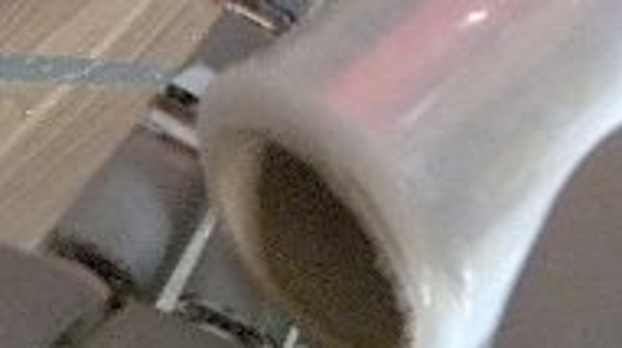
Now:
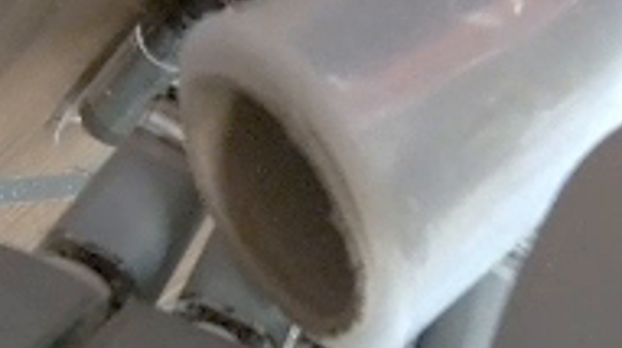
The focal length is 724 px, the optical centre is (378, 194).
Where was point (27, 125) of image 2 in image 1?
out of view
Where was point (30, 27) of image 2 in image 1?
out of view
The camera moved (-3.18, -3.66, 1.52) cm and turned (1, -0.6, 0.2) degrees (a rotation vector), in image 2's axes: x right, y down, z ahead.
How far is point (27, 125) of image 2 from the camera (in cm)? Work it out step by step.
Same point in image 1: out of view, so can't triangulate
Estimated depth ≈ 21.1 cm
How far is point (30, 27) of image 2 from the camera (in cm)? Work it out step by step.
Same point in image 1: out of view, so can't triangulate
Estimated depth ≈ 17.1 cm
